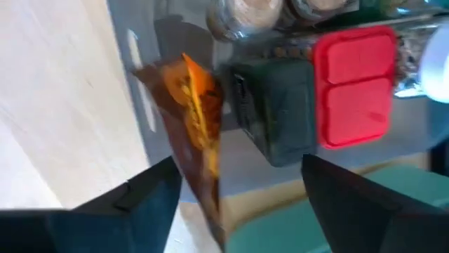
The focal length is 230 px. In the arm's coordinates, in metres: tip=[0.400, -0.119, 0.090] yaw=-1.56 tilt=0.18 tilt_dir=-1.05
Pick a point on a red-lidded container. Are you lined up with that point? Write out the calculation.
Red-lidded container: pixel (354, 52)
Going straight down, the gripper lands at: (217, 115)
Offset right in the picture ≈ 0.061 m
Offset up in the picture ≈ 0.051 m
Picture right, in the arm's axes = (cos(yaw), sin(yaw)) = (cos(-1.56), sin(-1.56)) = (0.011, -1.000)
Picture up, in the arm's axes = (-sin(yaw), cos(yaw)) = (1.000, 0.011)
Move = offset right * picture right + offset up * picture up = 0.061 * (0.011, -1.000) + 0.051 * (1.000, 0.011) = (0.052, -0.060) m
Goal = tip + move = (0.400, -0.119) + (0.052, -0.060) = (0.452, -0.179) m
Distance to move = sqrt(0.052^2 + (-0.060)^2) = 0.079 m
Lined up (within 0.02 m)? 0.079 >= 0.02, so no
